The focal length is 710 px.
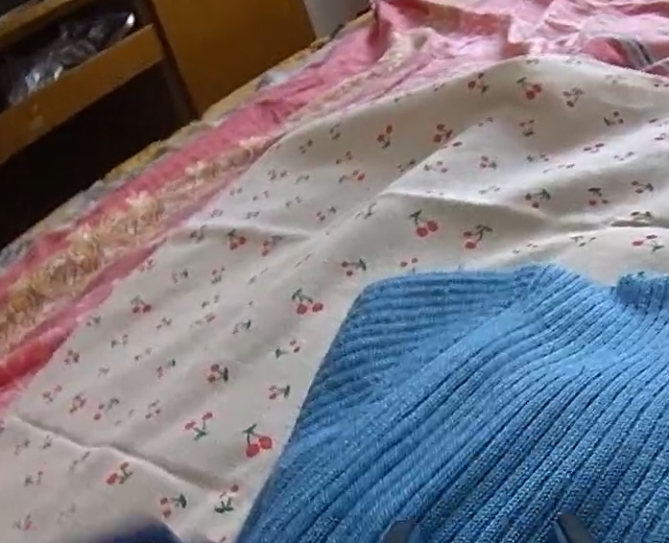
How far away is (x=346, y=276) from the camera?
368 millimetres

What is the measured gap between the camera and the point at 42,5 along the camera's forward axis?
3.574 ft

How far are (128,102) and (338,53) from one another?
573 mm

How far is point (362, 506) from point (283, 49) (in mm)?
1368

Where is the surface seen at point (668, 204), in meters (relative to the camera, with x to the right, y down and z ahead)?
(0.168, -0.037, 0.336)

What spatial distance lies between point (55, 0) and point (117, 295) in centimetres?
85.5

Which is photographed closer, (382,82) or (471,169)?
(471,169)

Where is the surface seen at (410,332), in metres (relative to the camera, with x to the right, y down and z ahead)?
(0.025, 0.020, 0.238)

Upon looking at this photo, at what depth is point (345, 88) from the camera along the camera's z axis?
2.391 feet

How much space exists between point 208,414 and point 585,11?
60.1cm

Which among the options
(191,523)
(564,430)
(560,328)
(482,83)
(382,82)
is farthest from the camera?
(382,82)

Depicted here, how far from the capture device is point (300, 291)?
366 mm

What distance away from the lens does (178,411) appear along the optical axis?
1.083 feet

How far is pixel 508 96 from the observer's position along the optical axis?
458mm

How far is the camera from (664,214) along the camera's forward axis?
1.083 ft

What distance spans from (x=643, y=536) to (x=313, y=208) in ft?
1.232

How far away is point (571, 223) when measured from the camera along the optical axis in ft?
1.167

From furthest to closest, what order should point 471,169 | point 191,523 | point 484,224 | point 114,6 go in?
point 114,6
point 471,169
point 484,224
point 191,523

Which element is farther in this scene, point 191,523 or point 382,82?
point 382,82

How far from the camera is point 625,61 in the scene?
0.525 m

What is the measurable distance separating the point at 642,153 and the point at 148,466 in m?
0.309

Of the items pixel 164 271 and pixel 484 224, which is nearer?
pixel 484 224

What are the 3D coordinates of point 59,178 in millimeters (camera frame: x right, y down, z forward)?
(-490, -171, 1201)
